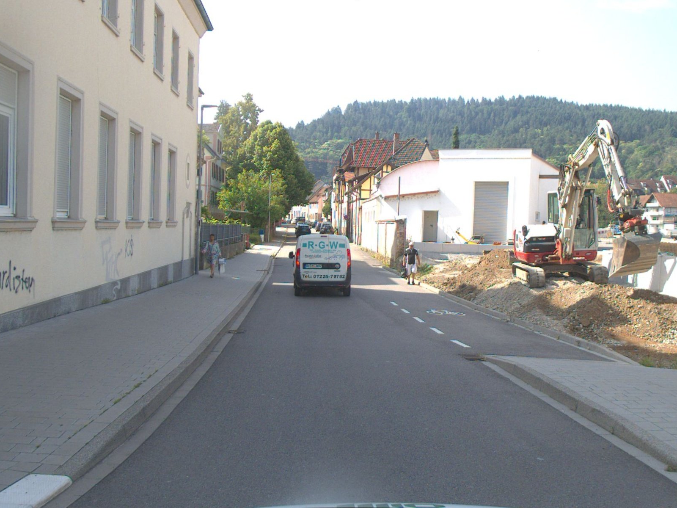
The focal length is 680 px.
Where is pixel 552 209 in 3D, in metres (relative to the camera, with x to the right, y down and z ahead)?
(6.26, -1.25, 19.87)

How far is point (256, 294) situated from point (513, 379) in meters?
13.9

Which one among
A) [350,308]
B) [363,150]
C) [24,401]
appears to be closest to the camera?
[24,401]

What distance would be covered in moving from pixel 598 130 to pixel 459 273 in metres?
14.6

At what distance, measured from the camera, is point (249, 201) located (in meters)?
67.7

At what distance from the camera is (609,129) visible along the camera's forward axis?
51.6 feet

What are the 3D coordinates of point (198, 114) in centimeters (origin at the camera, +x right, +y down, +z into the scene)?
(-542, -514, 2648)

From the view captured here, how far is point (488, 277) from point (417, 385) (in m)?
15.6

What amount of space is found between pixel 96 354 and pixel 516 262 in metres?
14.7

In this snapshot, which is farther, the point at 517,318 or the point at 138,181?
the point at 138,181

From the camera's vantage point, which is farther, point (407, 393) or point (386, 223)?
point (386, 223)

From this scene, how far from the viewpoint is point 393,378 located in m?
8.22

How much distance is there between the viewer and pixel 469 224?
148 feet

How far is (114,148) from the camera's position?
15.4 metres

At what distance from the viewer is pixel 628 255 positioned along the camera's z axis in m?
14.7

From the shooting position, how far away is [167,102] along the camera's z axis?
815 inches

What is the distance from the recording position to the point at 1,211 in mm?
10207

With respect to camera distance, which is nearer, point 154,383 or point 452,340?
point 154,383

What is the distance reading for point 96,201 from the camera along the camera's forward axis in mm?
14081

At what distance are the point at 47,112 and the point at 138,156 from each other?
6.54 meters

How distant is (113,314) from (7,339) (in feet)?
11.3

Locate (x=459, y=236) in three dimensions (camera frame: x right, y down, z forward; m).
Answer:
(8.08, -1.15, 45.42)

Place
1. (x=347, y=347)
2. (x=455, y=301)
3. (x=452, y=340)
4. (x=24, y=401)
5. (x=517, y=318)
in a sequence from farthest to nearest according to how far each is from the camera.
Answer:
(x=455, y=301) → (x=517, y=318) → (x=452, y=340) → (x=347, y=347) → (x=24, y=401)
